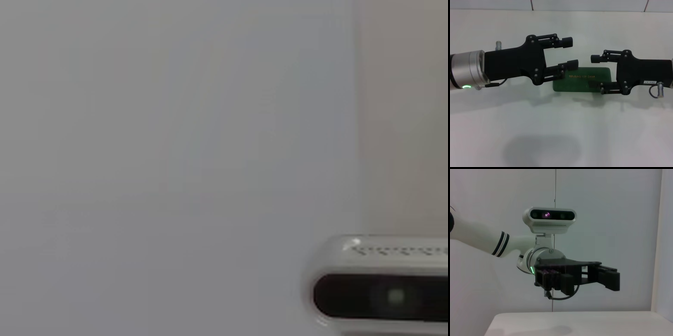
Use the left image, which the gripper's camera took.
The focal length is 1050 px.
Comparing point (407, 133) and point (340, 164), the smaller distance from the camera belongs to point (340, 164).
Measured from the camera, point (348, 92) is 75.4 cm away.
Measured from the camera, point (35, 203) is 79.1 cm away.
